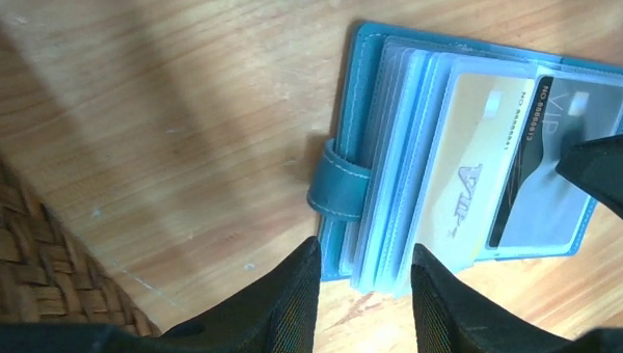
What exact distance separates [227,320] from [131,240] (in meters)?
0.09

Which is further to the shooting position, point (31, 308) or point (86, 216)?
point (86, 216)

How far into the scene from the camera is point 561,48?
0.18m

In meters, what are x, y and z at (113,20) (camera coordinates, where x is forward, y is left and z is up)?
(0.130, 0.053, 0.042)

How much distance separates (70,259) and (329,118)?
9.2cm

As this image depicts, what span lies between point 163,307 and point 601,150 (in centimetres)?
18.4

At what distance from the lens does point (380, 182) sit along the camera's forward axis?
0.16m

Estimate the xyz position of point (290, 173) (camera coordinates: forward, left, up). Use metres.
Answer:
(0.167, 0.007, 0.001)

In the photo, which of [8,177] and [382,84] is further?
[382,84]

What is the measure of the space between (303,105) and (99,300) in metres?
0.09

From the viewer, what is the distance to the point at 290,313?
0.294 ft

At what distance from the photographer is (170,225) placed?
16.0 cm

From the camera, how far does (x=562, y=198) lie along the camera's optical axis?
0.21 metres

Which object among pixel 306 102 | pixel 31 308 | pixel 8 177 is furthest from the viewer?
pixel 306 102

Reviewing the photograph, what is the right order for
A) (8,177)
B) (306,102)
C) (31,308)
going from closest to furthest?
1. (31,308)
2. (8,177)
3. (306,102)

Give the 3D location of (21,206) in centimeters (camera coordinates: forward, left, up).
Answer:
(12.7, 7.6, -0.8)

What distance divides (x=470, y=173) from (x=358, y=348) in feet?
0.34

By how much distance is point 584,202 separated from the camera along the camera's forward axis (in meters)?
0.22

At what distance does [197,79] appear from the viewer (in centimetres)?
14.3

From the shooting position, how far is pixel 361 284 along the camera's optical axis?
0.18 meters

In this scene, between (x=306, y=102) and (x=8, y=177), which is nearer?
(x=8, y=177)

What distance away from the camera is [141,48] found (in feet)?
0.44

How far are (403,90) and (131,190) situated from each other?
0.310 ft
